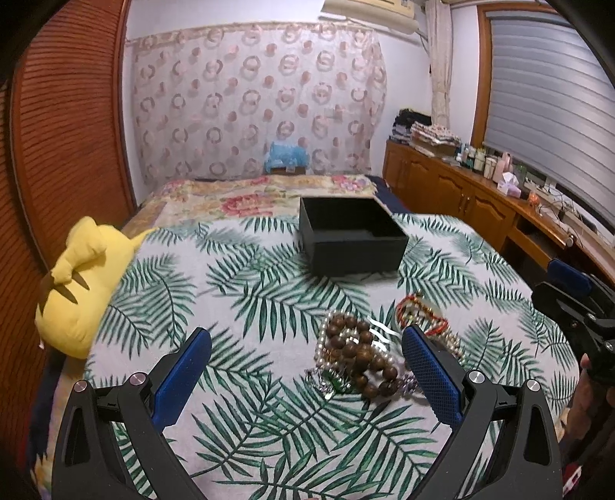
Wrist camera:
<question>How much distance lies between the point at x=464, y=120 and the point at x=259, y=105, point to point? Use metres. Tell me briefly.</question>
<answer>1.80 meters</answer>
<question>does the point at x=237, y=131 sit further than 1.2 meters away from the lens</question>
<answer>Yes.</answer>
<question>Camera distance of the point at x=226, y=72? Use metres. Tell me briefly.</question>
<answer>Roughly 1.42 meters.</answer>
